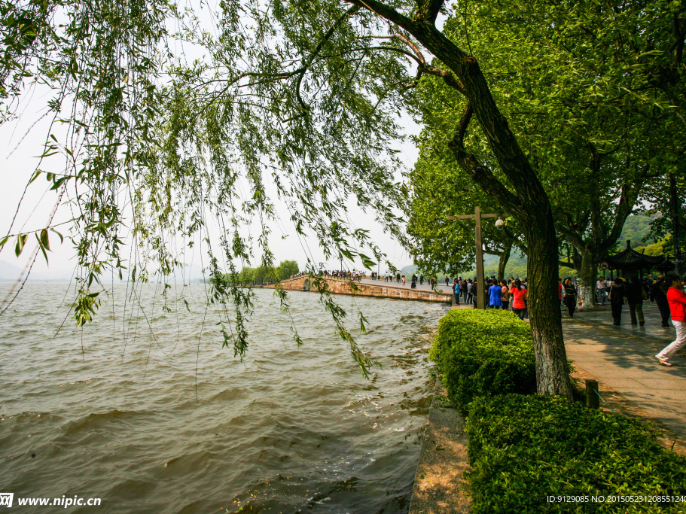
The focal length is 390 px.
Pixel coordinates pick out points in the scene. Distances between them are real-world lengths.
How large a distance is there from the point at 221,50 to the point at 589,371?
8939mm

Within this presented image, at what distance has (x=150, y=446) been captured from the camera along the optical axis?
656 centimetres

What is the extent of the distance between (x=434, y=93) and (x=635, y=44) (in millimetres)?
4076

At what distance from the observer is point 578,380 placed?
7354 mm

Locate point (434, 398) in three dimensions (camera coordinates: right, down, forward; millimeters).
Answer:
(1614, 2504, 7043)

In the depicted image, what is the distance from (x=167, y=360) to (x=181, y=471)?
7.99 meters

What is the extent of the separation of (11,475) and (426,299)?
38.2 meters

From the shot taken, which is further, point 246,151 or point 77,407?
point 77,407

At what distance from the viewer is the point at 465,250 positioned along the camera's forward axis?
24.3 metres

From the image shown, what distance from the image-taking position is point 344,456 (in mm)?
6161

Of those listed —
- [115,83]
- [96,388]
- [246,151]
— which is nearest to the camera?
[115,83]

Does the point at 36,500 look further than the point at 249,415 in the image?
No

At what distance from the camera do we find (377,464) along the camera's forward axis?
5.81 meters

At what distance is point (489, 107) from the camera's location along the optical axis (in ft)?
15.9

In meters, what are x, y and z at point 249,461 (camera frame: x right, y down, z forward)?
(-1.44, 3.15, 6.01)

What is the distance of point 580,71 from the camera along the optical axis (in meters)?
7.78

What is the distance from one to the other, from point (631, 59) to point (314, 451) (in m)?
8.60

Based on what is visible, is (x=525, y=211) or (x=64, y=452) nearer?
(x=525, y=211)

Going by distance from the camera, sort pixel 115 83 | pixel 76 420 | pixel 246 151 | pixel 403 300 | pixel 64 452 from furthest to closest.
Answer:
pixel 403 300, pixel 76 420, pixel 64 452, pixel 246 151, pixel 115 83

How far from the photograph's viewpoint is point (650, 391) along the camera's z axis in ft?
22.7

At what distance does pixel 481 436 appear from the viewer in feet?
12.3

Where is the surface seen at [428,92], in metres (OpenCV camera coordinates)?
(1.90, -3.71, 8.97)

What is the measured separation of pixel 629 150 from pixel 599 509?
15.7 meters
